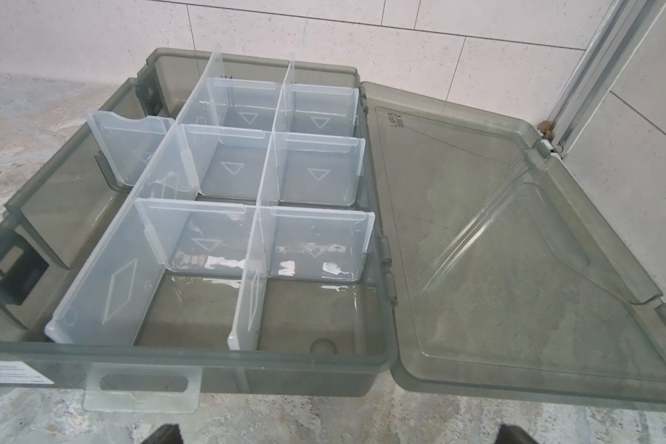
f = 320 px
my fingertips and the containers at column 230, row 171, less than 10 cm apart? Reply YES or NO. NO
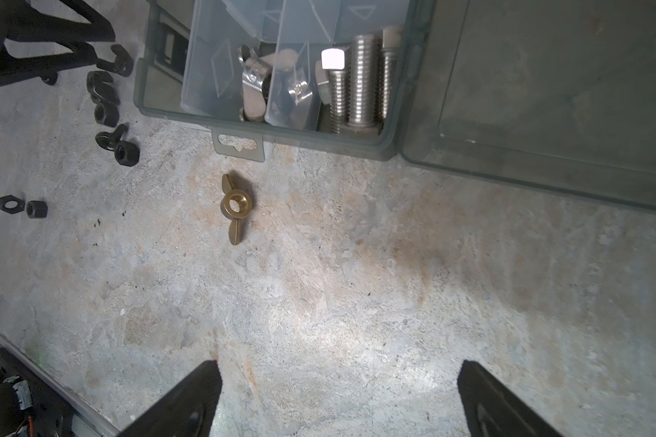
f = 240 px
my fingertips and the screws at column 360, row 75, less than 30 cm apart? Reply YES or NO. YES
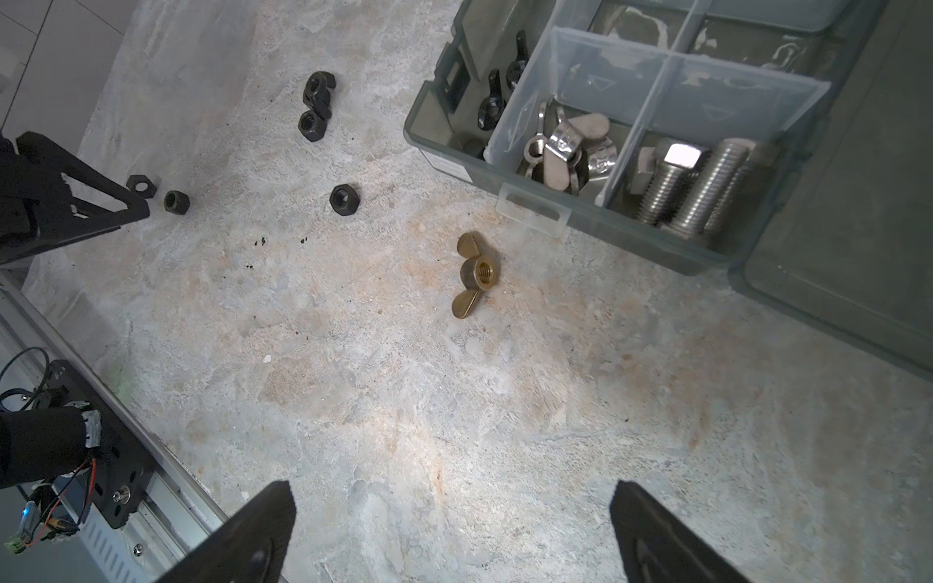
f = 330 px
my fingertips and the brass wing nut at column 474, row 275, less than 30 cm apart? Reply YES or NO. YES
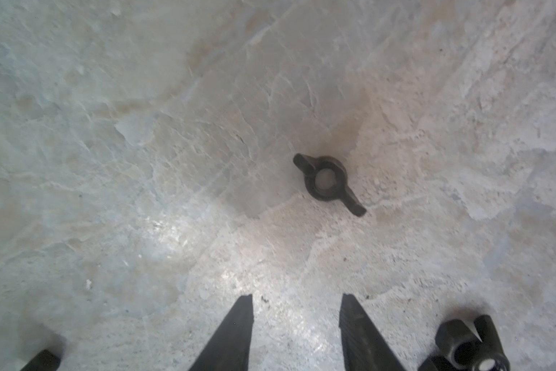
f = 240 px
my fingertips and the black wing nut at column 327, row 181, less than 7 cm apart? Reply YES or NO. YES
